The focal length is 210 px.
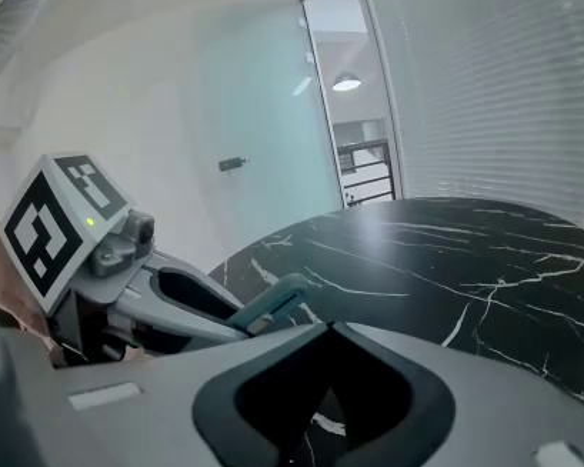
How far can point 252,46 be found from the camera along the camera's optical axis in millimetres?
1426

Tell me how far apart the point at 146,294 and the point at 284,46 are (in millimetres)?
2048

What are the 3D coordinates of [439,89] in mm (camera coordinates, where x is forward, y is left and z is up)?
(518, -469, 484)

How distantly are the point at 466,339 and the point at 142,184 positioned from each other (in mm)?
2134

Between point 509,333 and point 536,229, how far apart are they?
29.4cm

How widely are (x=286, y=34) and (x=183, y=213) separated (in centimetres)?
171.3

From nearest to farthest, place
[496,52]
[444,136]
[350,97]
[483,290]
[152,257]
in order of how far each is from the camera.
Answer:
[152,257], [483,290], [496,52], [444,136], [350,97]

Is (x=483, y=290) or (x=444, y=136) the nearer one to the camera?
(x=483, y=290)

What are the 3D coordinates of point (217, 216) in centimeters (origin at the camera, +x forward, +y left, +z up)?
(178.3, 61.5, 13.6)

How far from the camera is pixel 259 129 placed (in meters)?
1.63

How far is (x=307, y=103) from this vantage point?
1.60 metres

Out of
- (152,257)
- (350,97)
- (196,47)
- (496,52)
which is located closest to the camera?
(152,257)

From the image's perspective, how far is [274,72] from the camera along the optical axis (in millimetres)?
1506

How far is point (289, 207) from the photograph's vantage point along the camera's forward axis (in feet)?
5.98

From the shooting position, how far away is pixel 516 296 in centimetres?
17.1

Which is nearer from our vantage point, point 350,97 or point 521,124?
point 521,124

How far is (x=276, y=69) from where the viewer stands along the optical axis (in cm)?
150.0

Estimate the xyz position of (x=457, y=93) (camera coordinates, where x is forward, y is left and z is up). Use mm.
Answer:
(456, -488, 432)

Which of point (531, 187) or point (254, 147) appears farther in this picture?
point (254, 147)

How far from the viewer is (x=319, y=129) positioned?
5.495 ft

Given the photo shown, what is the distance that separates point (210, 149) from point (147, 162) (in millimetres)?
551

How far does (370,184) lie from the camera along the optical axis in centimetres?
219.4

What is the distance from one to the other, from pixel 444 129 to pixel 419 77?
0.23m
